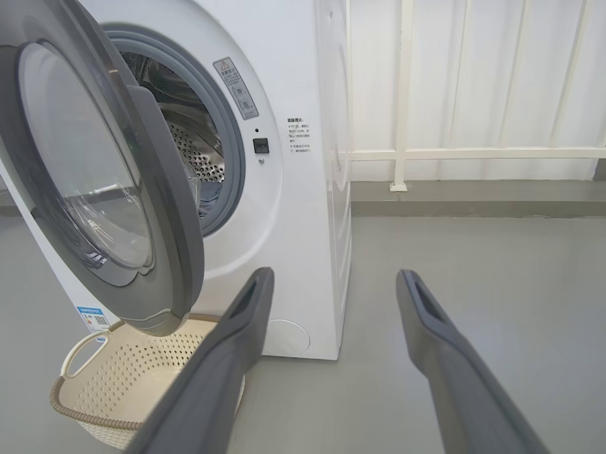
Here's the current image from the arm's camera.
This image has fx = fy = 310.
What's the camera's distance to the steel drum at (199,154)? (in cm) 76.9
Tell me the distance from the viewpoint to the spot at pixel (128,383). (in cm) 61.5
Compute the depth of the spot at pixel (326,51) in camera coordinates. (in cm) 40.0
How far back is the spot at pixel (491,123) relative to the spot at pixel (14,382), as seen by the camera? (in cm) 38.2
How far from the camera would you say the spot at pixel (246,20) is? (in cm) 36.0
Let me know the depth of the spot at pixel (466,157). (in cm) 105.7
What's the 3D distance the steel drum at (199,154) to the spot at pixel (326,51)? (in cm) 46.8
